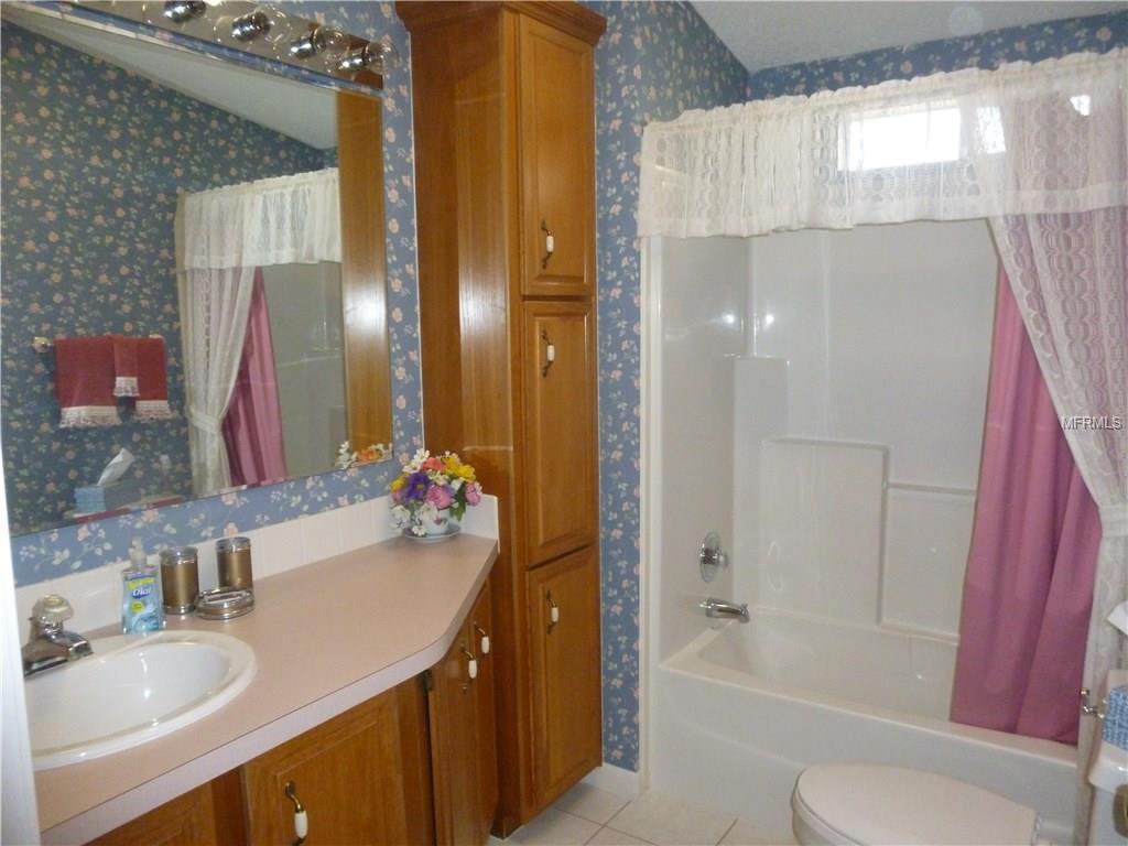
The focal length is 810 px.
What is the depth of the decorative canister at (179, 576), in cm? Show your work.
Edges: (177, 546), (181, 615)
Real size ≈ 14.1 cm
Size in pixels = sqrt((181 - 177)^2 + (615 - 546)^2) = 69 px
Depth = focal length * real size / size in pixels = 810 * 14.1 / 69 = 165.5 cm
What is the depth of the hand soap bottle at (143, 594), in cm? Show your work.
Edges: (138, 542), (138, 635)
Real size ≈ 17.9 cm
Size in pixels = 635 - 542 = 93 px
Depth = focal length * real size / size in pixels = 810 * 17.9 / 93 = 155.9 cm
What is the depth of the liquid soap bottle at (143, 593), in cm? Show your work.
Edges: (139, 542), (138, 635)
Real size ≈ 18.0 cm
Size in pixels = sqrt((139 - 138)^2 + (635 - 542)^2) = 93 px
Depth = focal length * real size / size in pixels = 810 * 18.0 / 93 = 156.8 cm
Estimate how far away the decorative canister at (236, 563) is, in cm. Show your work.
Edges: (233, 536), (236, 590)
Real size ≈ 11.6 cm
Size in pixels = sqrt((236 - 233)^2 + (590 - 536)^2) = 54 px
Depth = focal length * real size / size in pixels = 810 * 11.6 / 54 = 174.0 cm
